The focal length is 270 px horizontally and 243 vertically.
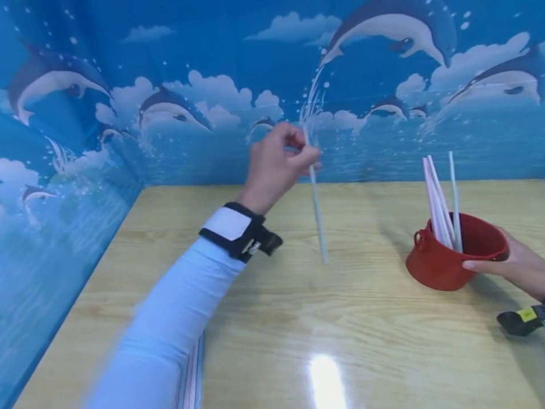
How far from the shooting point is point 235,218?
0.916 feet

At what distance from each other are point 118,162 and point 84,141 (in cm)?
9.7

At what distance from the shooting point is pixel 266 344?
1.374 ft

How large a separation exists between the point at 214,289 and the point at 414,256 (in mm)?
365

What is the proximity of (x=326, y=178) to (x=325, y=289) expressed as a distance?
320mm

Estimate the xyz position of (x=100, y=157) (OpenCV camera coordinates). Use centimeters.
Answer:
(-36.7, -11.2, 53.5)

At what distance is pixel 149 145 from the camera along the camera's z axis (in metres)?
0.595

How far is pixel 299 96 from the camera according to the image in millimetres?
498

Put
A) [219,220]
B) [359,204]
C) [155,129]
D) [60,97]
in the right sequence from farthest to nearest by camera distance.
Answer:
[359,204]
[155,129]
[60,97]
[219,220]

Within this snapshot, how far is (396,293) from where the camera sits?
47.8 centimetres

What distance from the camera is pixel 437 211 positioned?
458mm

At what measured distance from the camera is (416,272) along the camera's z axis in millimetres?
497

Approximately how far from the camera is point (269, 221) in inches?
23.55

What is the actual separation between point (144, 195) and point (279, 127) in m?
0.520

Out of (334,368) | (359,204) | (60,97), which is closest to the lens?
(334,368)

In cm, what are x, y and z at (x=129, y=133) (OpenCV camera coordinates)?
(-30.9, -17.2, 55.3)

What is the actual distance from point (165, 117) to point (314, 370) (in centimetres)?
55.6

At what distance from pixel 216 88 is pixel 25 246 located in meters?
0.442

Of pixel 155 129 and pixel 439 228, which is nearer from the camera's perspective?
pixel 439 228

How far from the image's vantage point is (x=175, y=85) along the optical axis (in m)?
0.478

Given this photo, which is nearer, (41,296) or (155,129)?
(41,296)

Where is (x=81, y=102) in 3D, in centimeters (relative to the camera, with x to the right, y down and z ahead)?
(-35.6, -21.1, 46.4)

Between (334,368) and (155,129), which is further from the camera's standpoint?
(155,129)
